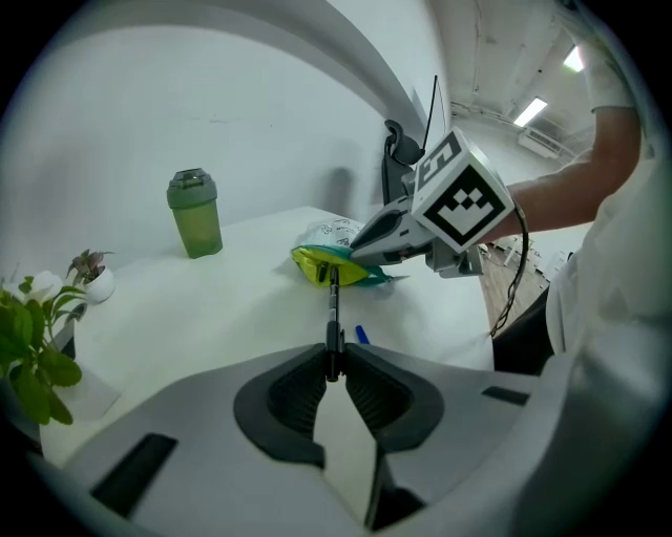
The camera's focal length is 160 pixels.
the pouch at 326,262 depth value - 23 cm.
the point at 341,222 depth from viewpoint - 29 cm.
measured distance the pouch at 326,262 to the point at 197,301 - 19 cm.
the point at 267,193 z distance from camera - 51 cm.
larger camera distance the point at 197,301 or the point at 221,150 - The point at 221,150.
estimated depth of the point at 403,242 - 16 cm.
